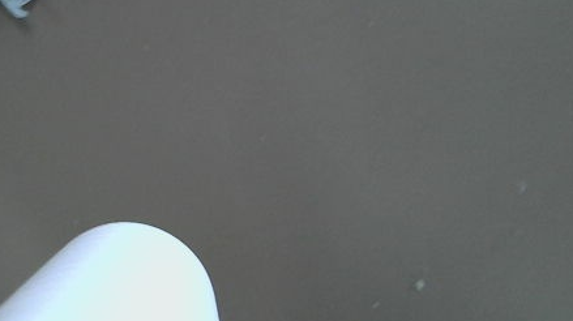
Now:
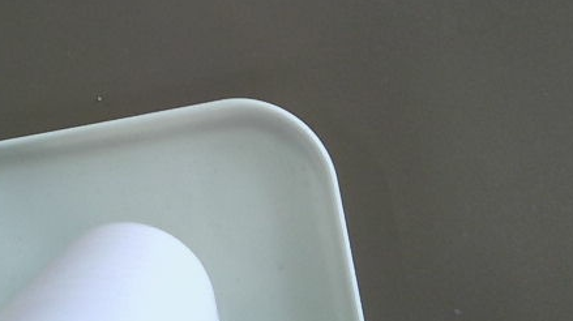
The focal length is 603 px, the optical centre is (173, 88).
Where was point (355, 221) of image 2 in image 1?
out of view
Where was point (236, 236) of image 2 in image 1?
out of view
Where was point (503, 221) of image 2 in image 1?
out of view
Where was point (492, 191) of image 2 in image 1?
out of view
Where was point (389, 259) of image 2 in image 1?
out of view
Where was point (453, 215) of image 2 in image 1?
out of view
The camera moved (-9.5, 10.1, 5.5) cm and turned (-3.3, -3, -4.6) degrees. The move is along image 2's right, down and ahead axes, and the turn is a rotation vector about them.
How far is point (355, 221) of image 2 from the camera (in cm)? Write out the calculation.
In image 1: out of view, so can't triangulate
Depth by eye ≈ 22.3 cm
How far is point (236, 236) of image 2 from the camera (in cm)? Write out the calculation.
In image 1: out of view, so can't triangulate
Depth by eye ≈ 23.4 cm
